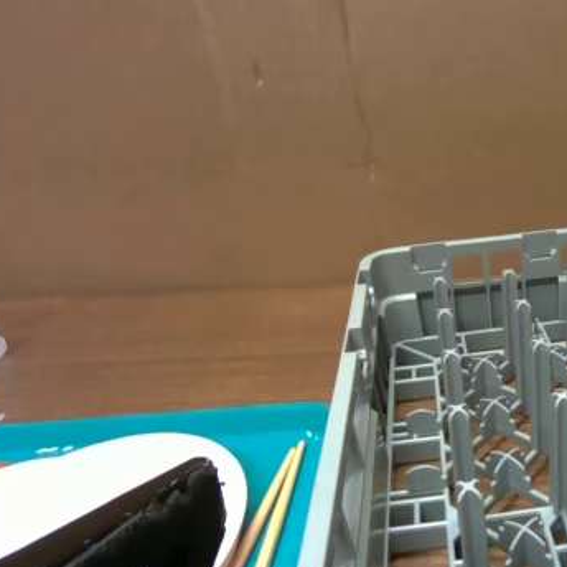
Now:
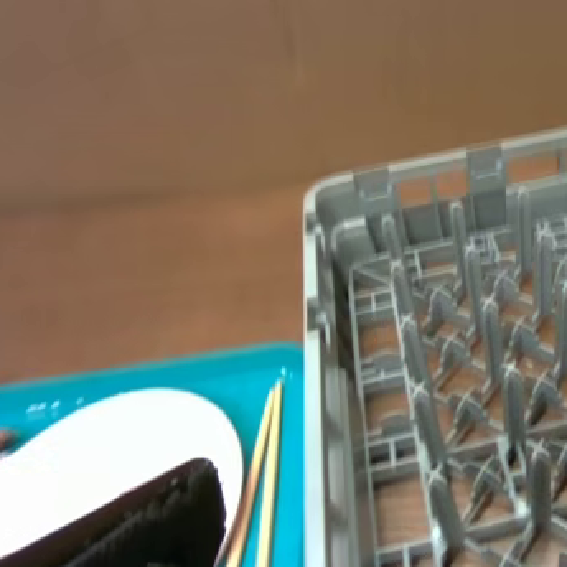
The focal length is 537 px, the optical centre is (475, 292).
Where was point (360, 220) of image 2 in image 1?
[411, 295]
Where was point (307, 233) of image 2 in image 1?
[358, 284]
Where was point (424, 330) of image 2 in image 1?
[466, 402]
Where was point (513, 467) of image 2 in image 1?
[559, 541]
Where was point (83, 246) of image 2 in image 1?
[141, 320]
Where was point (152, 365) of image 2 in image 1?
[176, 414]
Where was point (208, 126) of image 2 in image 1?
[282, 221]
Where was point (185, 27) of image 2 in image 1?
[282, 132]
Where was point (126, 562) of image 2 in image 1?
on the gripper
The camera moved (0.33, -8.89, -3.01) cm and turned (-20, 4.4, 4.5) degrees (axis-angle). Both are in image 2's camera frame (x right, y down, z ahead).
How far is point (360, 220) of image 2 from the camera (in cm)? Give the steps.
Match in image 1: (411, 295)
Lens distortion: small
Without the rotation = (411, 295) rotated by (20, -4.4, -4.5) degrees = (356, 106)
Shift in y = 106 - 220 = -114 px
Pixels from centre = 106 - 292 = -186 px
Depth = (focal length * move down - pixels from centre * move ahead) / shift = (537 * (-8.89) - (-186) * (-3.01)) / (-114) = (-4773.93 - 559.86) / (-114) = -5333.79 / (-114) = 46.8 cm
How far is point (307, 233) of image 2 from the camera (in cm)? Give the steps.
Match in image 1: (358, 284)
Lens distortion: small
Without the rotation = (358, 284) rotated by (20, -4.4, -4.5) degrees = (296, 97)
Shift in y = 97 - 233 = -136 px
Pixels from centre = 97 - 292 = -195 px
Depth = (focal length * move down - pixels from centre * move ahead) / shift = (537 * (-8.89) - (-195) * (-3.01)) / (-136) = (-4773.93 - 586.95) / (-136) = -5360.88 / (-136) = 39.4 cm
